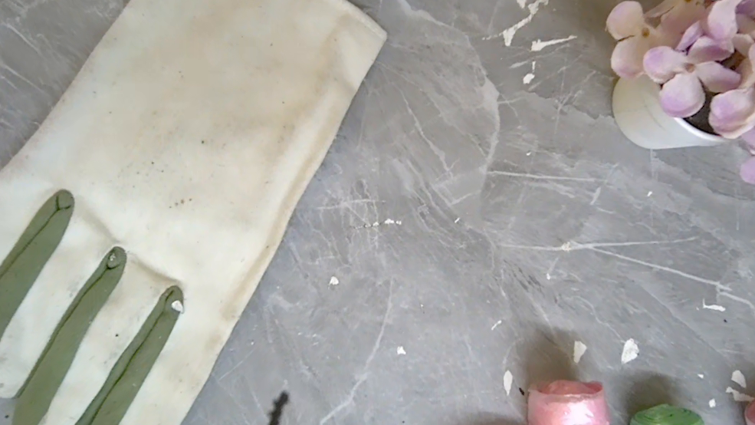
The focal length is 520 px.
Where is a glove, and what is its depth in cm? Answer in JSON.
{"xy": [95, 274], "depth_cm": 25.3}
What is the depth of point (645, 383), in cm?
28.6
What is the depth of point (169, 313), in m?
0.254
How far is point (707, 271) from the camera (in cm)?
29.9
